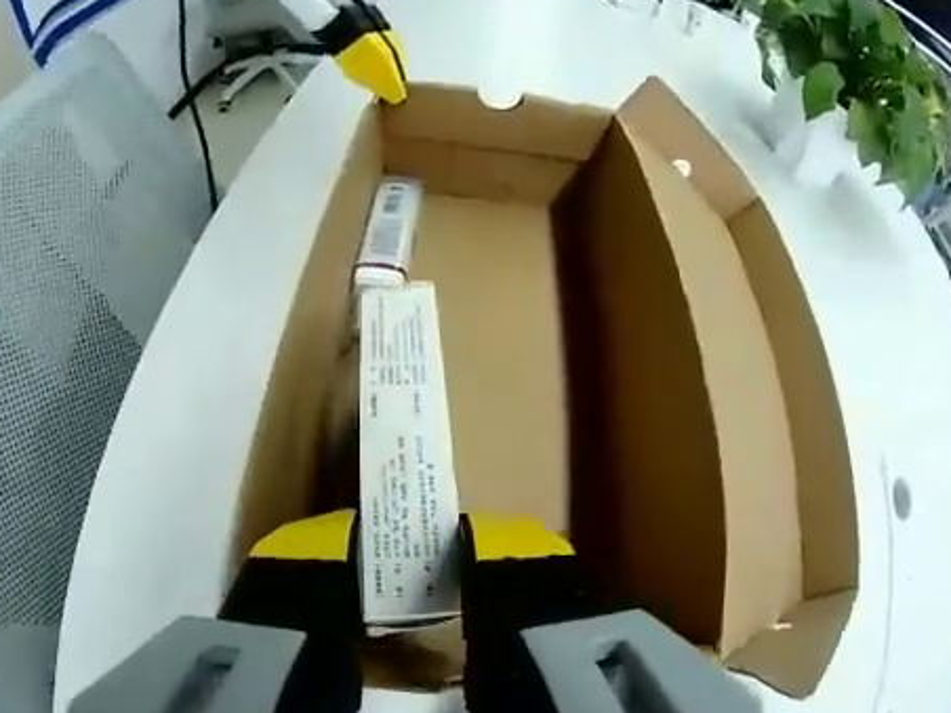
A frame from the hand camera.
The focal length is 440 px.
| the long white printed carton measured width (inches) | 1.0 |
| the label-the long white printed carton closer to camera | long white printed carton |
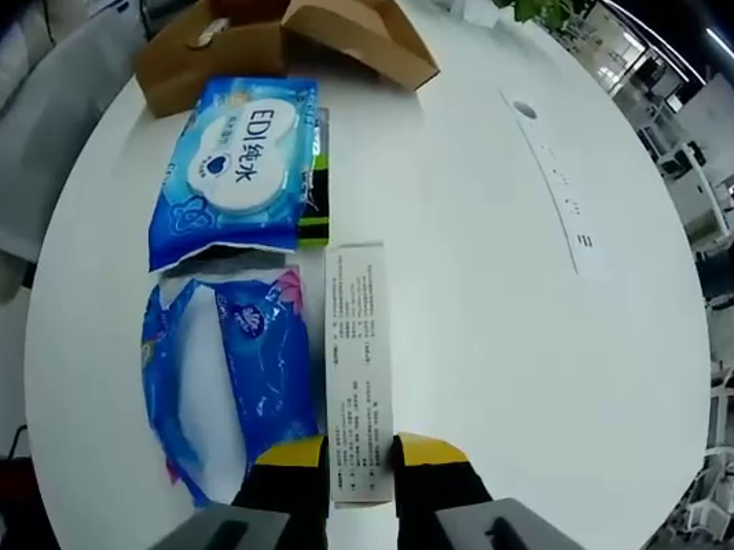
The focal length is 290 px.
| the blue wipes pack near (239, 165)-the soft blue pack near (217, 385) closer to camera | soft blue pack |
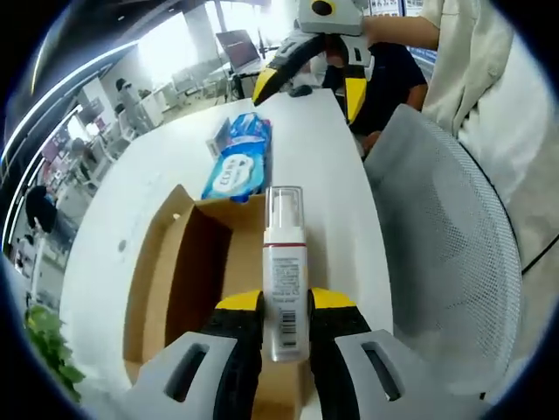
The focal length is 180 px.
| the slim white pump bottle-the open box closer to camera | slim white pump bottle |
